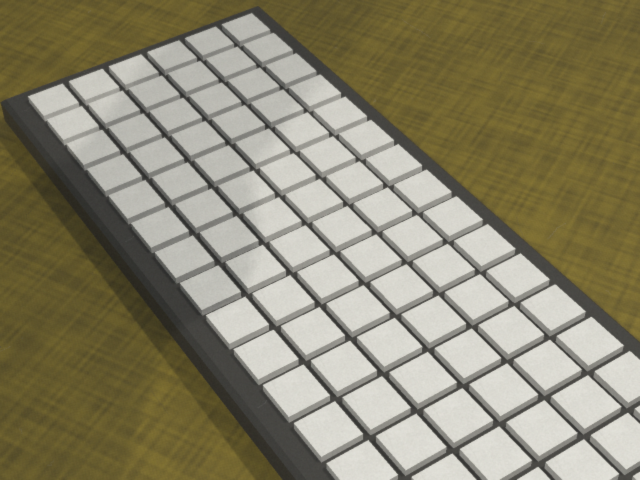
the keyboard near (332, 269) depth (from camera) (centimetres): 45.1
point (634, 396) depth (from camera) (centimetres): 40.8
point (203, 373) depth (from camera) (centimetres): 43.3
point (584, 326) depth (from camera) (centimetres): 43.0
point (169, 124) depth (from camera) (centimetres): 51.3
